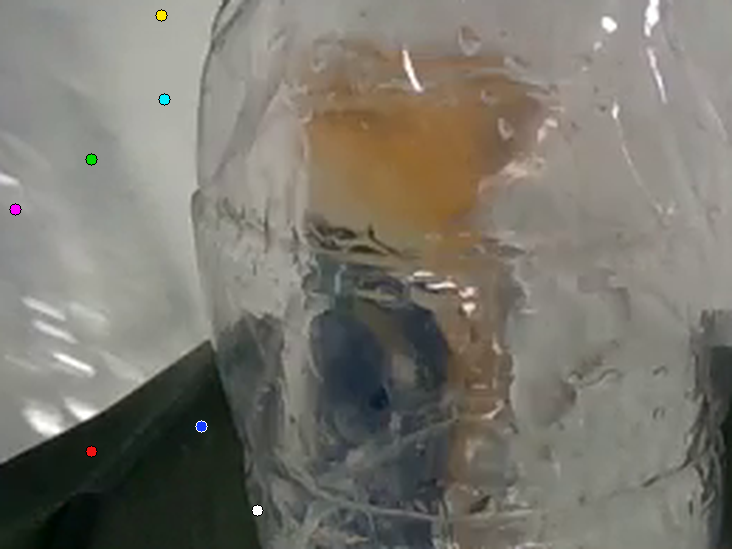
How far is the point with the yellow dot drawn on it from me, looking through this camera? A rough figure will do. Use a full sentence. The range from the camera to the point with the yellow dot drawn on it is 358 mm.
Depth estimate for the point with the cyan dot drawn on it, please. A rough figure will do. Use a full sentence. The camera's distance to the point with the cyan dot drawn on it comes out to 363 mm.
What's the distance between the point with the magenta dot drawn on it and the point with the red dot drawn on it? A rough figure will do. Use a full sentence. The point with the magenta dot drawn on it and the point with the red dot drawn on it are 308 mm apart.
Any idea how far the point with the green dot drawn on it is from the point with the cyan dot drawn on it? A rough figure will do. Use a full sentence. A string stretched from the point with the green dot drawn on it to the point with the cyan dot drawn on it would measure 34 mm.
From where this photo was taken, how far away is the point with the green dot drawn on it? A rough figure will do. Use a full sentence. The point with the green dot drawn on it has a depth from the camera of 378 mm.
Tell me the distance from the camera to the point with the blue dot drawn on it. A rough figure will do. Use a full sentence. The point with the blue dot drawn on it appears at a camera distance of 113 mm.
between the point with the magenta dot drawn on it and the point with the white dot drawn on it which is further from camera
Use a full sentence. Checking the point with the magenta dot drawn on it against the point with the white dot drawn on it, the farther from the camera turns out to be the point with the magenta dot drawn on it.
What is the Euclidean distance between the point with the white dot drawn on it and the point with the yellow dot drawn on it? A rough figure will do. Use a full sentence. The distance of the point with the white dot drawn on it from the point with the yellow dot drawn on it is about 256 mm.
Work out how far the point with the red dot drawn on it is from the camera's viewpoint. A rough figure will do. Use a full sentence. The point with the red dot drawn on it sits 103 mm from the camera.
